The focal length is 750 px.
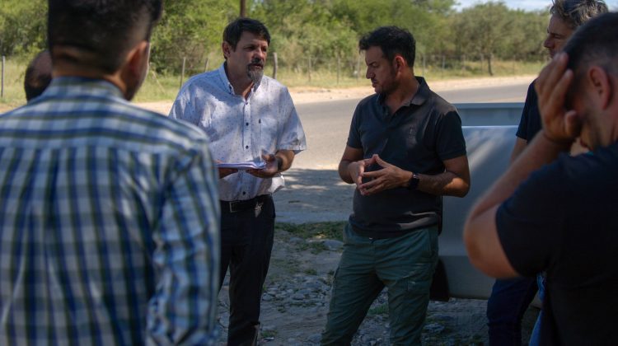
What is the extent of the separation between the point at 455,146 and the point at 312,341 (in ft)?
5.73

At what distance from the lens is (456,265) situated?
391 centimetres

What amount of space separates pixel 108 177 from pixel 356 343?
325 cm

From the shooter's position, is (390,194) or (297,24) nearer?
(390,194)

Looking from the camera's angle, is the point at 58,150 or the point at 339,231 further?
the point at 339,231

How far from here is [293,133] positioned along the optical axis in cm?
418

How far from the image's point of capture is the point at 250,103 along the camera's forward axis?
4055mm

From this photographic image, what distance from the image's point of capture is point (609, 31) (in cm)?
171

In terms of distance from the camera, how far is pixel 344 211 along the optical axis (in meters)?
8.41

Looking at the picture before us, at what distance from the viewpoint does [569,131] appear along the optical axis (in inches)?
68.5

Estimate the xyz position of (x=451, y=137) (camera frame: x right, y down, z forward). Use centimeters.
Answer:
(67, -17, 351)

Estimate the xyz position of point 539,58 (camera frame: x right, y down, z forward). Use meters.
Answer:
(18.86, -9.35, 61.59)

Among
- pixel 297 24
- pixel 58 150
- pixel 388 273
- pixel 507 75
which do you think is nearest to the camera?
pixel 58 150

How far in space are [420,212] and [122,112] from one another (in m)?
2.15

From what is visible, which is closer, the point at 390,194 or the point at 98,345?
the point at 98,345

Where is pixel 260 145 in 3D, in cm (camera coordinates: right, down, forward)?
(-26, -15, 405)

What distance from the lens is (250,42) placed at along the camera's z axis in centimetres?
406

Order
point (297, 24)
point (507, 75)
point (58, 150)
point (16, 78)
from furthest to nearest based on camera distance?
point (507, 75)
point (297, 24)
point (16, 78)
point (58, 150)

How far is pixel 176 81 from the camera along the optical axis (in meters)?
28.8

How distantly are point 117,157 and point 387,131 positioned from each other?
212 cm

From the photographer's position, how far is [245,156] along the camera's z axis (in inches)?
157

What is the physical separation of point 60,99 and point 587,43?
1207 millimetres

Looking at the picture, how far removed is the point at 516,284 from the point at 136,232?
7.29 feet
